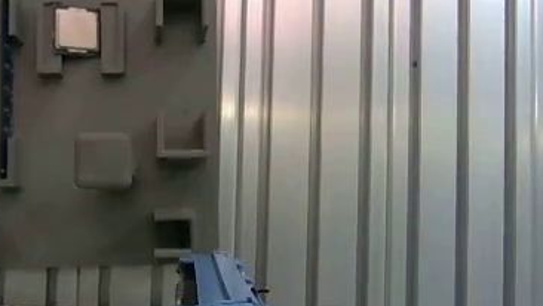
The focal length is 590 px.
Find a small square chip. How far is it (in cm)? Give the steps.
Position in the image: (74, 27)
Endpoints: (76, 8), (76, 54)
Apparent size = 54 - 8 = 46 px
True size ≈ 3.5 cm
Depth = focal length · true size / apparent size = 590 · 3.5 / 46 = 44.9 cm
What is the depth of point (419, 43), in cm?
47.6
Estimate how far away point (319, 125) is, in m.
0.466
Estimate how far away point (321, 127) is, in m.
0.465
